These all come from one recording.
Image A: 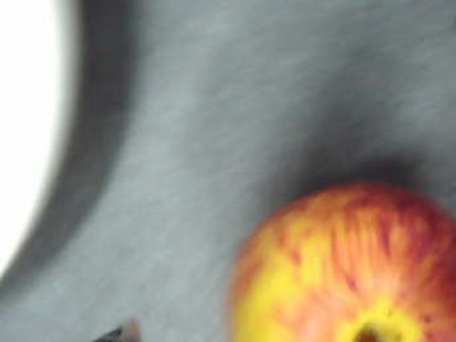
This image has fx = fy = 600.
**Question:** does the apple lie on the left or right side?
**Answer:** right

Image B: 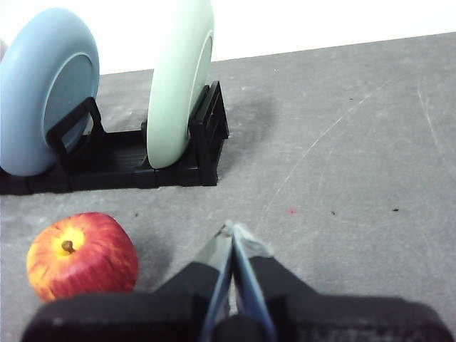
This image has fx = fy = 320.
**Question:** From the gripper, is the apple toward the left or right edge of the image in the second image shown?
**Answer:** left

